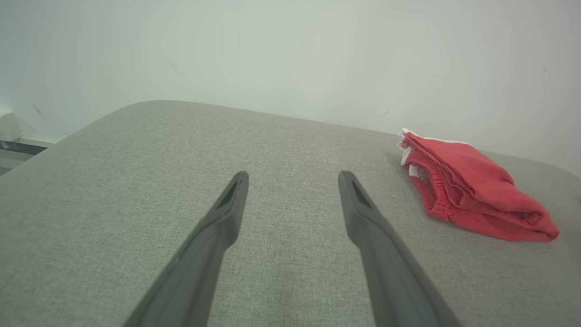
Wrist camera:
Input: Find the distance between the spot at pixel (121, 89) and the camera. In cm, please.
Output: 64.6
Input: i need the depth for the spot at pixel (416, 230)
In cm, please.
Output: 23.9
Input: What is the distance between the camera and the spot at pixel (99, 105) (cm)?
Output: 67.4
